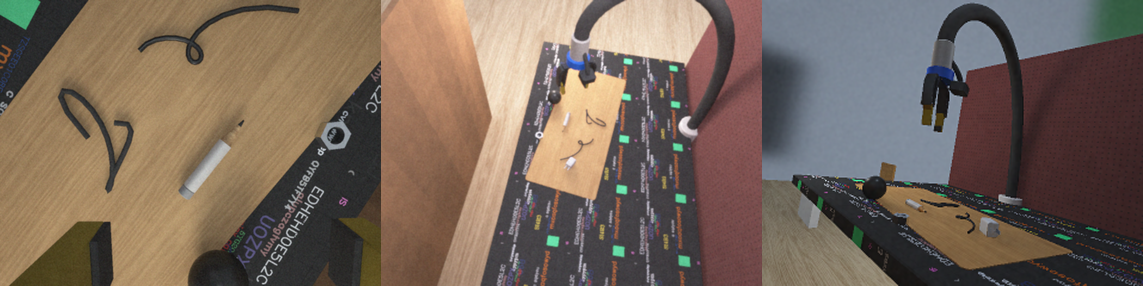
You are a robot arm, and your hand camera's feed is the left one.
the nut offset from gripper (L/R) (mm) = 136 right
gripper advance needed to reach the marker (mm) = 177
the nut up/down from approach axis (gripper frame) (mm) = 13 up
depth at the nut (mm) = 282
